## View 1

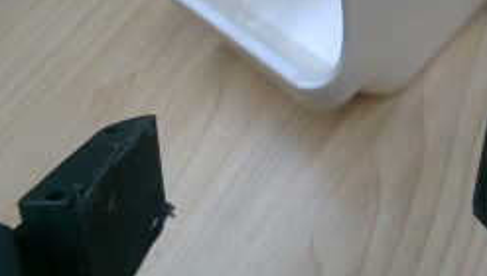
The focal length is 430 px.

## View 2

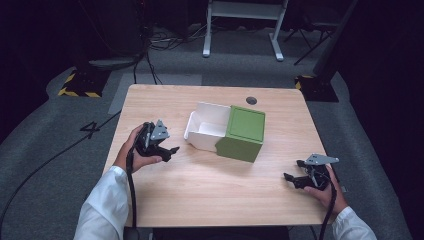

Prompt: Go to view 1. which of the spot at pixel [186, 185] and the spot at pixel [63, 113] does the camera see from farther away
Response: The spot at pixel [63, 113], I'd say.

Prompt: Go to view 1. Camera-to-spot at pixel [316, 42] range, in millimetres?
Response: Looks like 240 millimetres.

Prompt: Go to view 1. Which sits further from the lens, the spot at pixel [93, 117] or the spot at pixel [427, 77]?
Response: It's the spot at pixel [93, 117].

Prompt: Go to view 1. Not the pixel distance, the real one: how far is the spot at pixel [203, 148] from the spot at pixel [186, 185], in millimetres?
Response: My estimate is 22 millimetres.

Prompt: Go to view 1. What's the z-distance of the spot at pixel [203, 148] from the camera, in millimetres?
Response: I'd say 235 millimetres.

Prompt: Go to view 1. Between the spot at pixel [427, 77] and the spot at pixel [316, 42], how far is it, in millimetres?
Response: That's roughly 64 millimetres.

